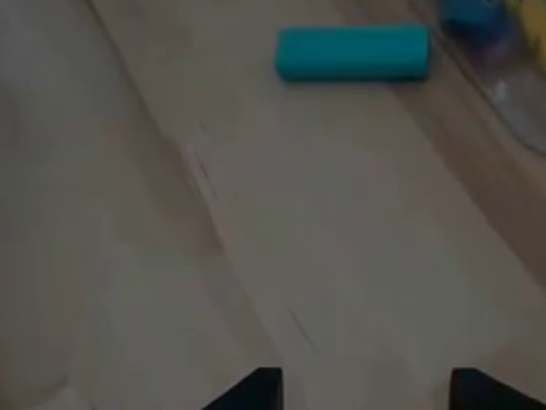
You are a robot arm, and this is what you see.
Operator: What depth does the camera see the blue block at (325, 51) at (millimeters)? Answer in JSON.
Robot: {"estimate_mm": 313}
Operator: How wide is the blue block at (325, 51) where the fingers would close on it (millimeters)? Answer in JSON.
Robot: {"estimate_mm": 26}
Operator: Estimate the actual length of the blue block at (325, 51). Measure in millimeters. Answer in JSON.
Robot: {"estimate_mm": 76}
